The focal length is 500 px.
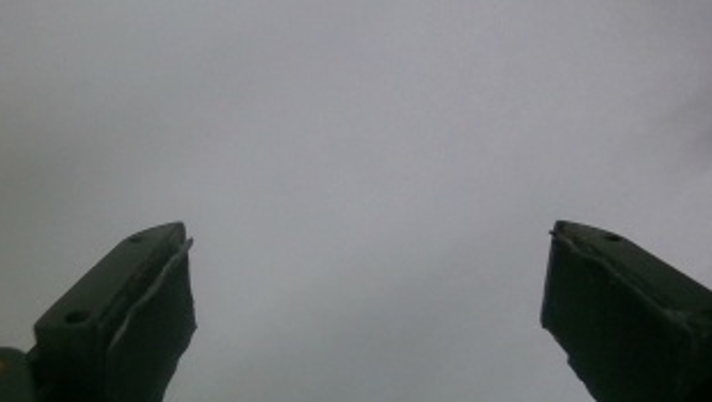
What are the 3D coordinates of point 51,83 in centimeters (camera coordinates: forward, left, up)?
(23.4, 14.8, 5.7)

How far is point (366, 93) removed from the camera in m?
0.282

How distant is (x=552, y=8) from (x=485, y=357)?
0.729 feet

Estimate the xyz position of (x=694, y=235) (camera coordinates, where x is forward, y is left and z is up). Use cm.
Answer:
(33.1, -21.4, -2.2)

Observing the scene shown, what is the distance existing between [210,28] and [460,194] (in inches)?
6.44

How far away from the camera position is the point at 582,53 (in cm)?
33.1

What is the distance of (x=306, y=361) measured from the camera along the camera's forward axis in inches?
9.64

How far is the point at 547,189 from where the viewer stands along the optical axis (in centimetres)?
30.5

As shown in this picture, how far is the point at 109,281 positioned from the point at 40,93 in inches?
8.13

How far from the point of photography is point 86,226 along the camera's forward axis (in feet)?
0.742

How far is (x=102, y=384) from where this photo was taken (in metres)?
0.063

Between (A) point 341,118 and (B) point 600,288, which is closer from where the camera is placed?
(B) point 600,288

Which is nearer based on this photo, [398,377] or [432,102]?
[398,377]

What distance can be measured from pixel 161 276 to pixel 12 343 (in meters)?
0.181

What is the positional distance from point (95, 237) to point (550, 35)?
0.953 feet

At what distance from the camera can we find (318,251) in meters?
0.257

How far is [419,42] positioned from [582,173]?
0.127 metres

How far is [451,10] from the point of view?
1.012 feet

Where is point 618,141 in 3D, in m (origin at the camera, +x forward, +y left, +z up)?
(0.327, -0.164, 0.037)

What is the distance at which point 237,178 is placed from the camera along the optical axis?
0.252 m

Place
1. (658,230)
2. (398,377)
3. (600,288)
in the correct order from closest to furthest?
(600,288), (398,377), (658,230)

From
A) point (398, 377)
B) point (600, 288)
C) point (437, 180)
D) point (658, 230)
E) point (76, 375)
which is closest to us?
point (76, 375)

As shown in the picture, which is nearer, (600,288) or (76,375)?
(76,375)
